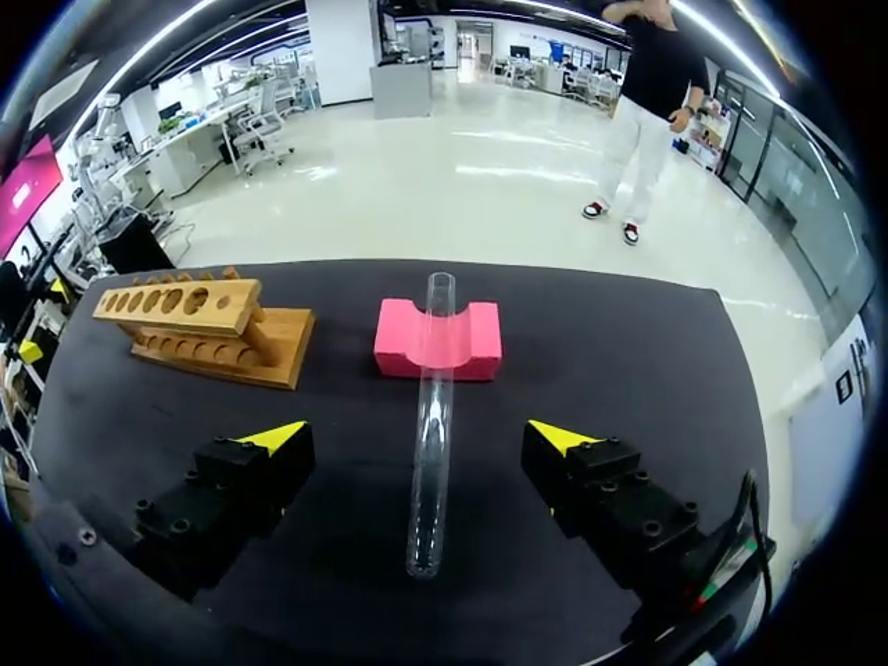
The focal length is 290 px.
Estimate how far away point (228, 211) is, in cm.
189.3
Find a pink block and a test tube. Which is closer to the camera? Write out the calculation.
Pink block: pixel (473, 353), depth ≈ 17.5 cm
Test tube: pixel (436, 333), depth ≈ 19.9 cm
Depths: 17.5 < 19.9
Answer: pink block
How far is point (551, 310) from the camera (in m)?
0.24
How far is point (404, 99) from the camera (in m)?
2.74
